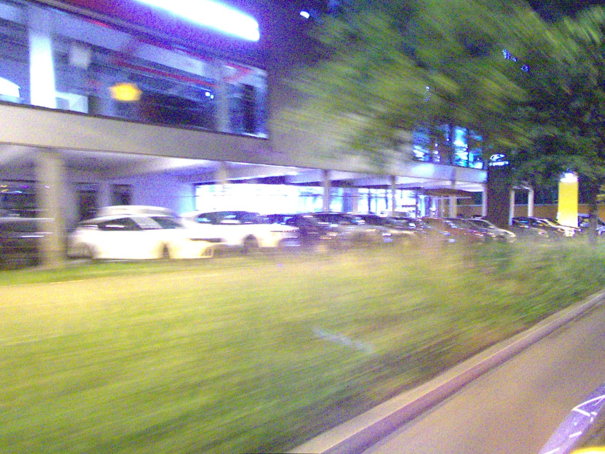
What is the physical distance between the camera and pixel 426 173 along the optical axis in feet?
81.1

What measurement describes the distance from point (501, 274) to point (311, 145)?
414cm

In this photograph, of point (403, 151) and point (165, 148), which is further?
point (165, 148)

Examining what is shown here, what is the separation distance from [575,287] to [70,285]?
9263 mm

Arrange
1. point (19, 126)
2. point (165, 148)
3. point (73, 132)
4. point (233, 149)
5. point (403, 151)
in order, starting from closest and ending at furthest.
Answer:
1. point (403, 151)
2. point (19, 126)
3. point (73, 132)
4. point (165, 148)
5. point (233, 149)

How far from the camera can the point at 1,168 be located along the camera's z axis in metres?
16.4

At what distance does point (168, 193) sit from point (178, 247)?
19.6m

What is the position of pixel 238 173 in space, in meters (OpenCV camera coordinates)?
(-4.05, -3.21, 23.19)

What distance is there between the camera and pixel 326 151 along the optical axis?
6083 mm

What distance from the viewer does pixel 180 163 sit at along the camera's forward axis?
54.0 feet

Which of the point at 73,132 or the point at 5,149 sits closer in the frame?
the point at 73,132

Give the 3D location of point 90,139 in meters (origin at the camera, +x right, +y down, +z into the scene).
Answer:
(-6.50, -2.57, 11.15)

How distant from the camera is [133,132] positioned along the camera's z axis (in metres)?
12.0

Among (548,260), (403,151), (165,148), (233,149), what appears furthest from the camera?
(233,149)

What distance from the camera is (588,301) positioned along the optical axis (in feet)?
23.5

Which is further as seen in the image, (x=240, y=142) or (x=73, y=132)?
(x=240, y=142)

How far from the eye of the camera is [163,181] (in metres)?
26.4

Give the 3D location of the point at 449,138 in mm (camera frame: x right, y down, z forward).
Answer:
(2801, -1636, 7318)

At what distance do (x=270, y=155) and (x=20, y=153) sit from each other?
29.4 ft

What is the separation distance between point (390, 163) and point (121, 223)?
23.7ft

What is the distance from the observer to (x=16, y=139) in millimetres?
9862

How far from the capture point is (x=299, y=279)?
7949 millimetres

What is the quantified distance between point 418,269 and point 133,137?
10.3m
